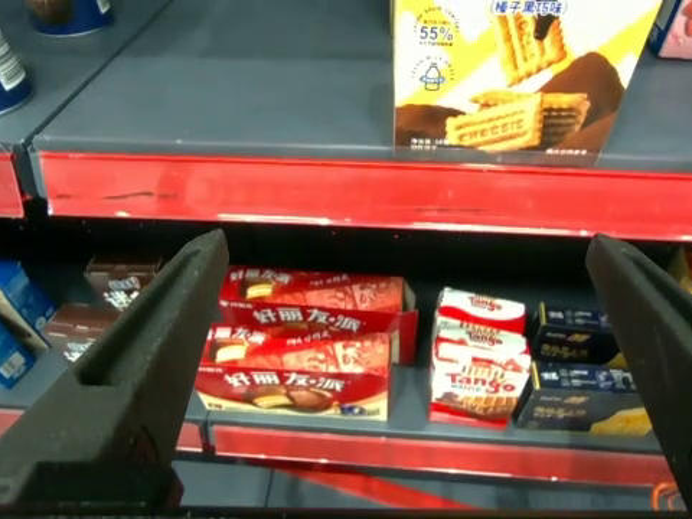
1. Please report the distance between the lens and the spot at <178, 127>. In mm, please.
Depth: 312 mm.
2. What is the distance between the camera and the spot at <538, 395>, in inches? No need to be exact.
I'd estimate 20 in.
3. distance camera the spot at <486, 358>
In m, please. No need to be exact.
0.49 m from the camera.
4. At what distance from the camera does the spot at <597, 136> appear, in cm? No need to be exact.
It's roughly 25 cm from the lens.
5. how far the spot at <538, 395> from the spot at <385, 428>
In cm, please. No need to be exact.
~19 cm
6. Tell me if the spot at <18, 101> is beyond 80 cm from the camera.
No
